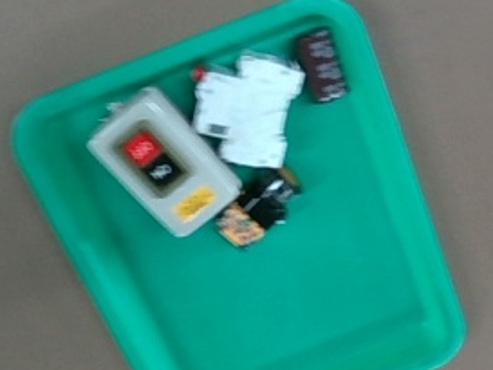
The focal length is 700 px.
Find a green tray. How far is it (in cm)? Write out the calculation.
Pixel: (264, 336)
Endpoints: (91, 290), (410, 165)
Size in the image = √((410 − 91)² + (290 − 165)²) = 343 px
Real size ≈ 26.3 cm
Depth = focal length × real size ÷ size in the image = 700 × 26.3 ÷ 343 = 53.7 cm
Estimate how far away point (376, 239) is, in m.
0.578
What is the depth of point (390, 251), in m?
0.583
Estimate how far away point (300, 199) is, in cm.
55.8
